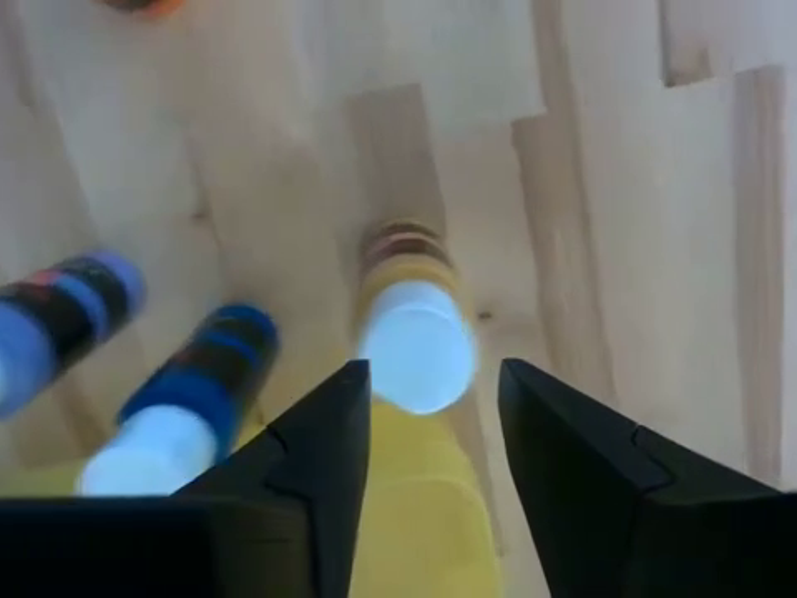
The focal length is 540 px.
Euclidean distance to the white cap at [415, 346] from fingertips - 14 millimetres.
